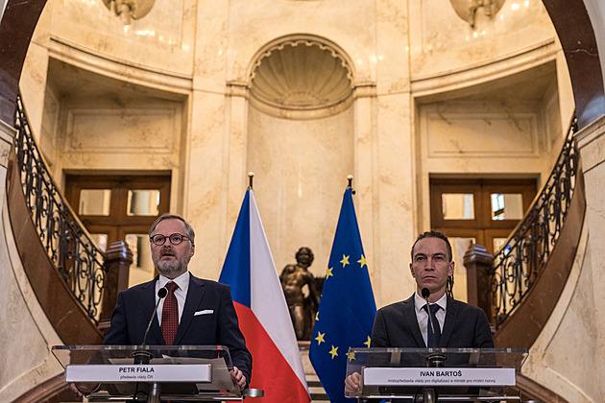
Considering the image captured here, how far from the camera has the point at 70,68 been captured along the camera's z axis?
10438mm

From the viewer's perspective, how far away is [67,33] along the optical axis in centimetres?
1030

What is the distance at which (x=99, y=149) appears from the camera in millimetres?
11422

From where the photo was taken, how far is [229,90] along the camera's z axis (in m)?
11.0

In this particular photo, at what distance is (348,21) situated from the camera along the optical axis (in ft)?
37.5

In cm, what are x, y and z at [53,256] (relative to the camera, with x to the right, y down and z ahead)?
(-225, 50, 693)

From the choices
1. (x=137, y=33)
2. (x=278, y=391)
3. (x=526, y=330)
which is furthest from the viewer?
(x=137, y=33)

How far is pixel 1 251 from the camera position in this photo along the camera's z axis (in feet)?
18.6

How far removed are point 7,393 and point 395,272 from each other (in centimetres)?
571

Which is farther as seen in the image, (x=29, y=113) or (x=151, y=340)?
(x=29, y=113)

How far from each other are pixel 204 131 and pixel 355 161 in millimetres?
2196

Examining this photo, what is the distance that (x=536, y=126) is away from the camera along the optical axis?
1146 cm

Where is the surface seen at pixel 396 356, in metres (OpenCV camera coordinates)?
(0.30, 0.50, 2.46)

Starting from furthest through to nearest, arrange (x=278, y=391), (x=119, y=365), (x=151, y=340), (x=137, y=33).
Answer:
(x=137, y=33) → (x=278, y=391) → (x=151, y=340) → (x=119, y=365)

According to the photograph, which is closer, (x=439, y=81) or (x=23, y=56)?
(x=23, y=56)

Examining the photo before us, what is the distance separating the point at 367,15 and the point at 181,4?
2776 mm

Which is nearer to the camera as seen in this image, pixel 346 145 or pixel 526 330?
pixel 526 330

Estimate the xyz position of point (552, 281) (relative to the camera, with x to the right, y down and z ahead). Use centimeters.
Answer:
(207, 66, 634)

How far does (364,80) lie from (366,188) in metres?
1.63

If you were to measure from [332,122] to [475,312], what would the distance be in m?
8.97

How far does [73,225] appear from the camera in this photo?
7395 millimetres

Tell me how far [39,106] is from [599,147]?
6.96 metres

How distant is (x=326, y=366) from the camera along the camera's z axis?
4914 mm
